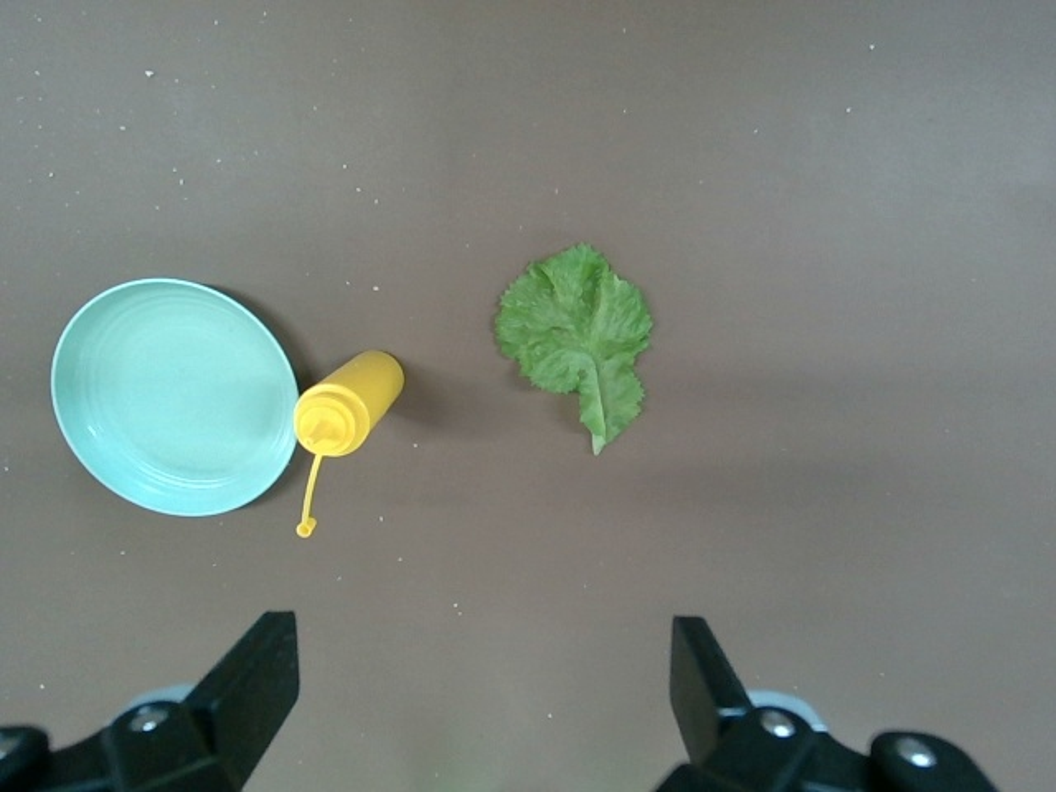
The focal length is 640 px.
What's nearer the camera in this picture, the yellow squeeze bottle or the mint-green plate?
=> yellow squeeze bottle
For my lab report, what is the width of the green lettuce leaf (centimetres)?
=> 14.4
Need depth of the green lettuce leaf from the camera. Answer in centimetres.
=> 51.9
